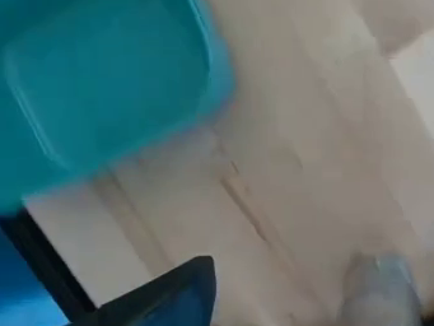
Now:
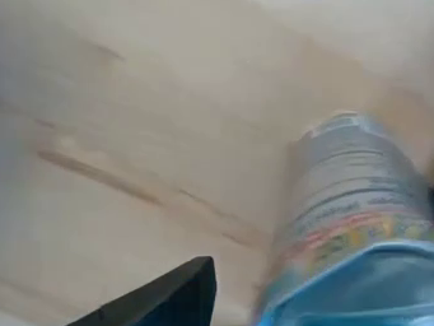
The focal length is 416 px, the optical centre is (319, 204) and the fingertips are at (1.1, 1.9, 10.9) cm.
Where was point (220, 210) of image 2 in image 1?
[297, 265]
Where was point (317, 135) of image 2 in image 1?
[379, 265]
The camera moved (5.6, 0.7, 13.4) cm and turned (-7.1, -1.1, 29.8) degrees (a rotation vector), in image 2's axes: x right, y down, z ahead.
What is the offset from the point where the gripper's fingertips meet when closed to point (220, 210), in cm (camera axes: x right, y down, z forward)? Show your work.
In image 1: (297, 265)
Lens distortion: small
With the camera's turn undone = (297, 265) rotated by (7.1, 1.1, -29.8) degrees = (325, 216)
Parallax in x = 325 - 220 = 105 px
Pixels from centre = 325 - 319 = 6 px
Depth = (focal length * move right - pixels from centre * move ahead) / parallax = (416 * 5.6 - 6 * 13.4) / 105 = (2329.6 - 80.4) / 105 = 2249.2 / 105 = 21.4 cm
Right of the camera = (x - centre x) * depth / focal length = (220 - 319) * 21.4 / 416 = -5.1 cm
Down from the camera = (y - centre y) * depth / focal length = (210 - 204) * 21.4 / 416 = 0.3 cm
Offset = (right, down, depth) - fingertips = (-5.1, 0.3, 21.4) - (1.1, 1.9, 10.9) = (-6.2, -1.6, 10.5) cm
Between the fingers? no
